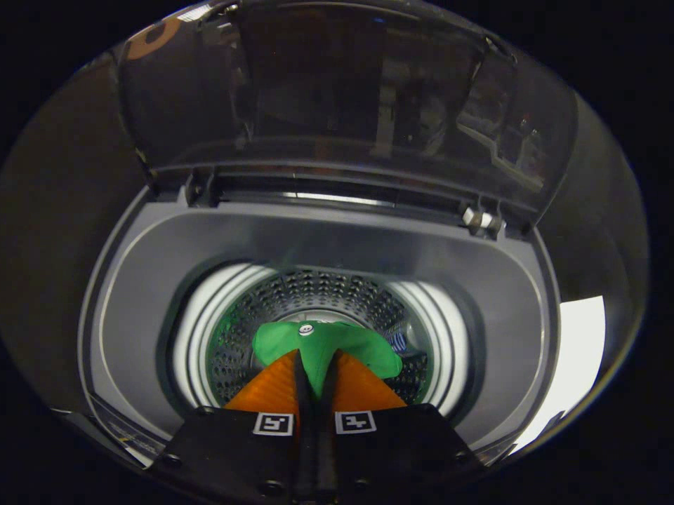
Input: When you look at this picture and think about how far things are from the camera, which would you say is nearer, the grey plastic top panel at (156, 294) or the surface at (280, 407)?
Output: The surface at (280, 407), by the look of it.
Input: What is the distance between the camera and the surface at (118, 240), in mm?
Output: The surface at (118, 240) sits about 123 mm away.
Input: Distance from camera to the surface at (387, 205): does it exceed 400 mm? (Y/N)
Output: N.
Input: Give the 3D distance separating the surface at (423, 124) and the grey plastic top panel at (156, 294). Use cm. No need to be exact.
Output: I get 25 cm.
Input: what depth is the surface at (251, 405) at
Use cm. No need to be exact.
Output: It's about 7 cm away.
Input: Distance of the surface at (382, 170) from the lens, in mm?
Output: I'd estimate 147 mm.
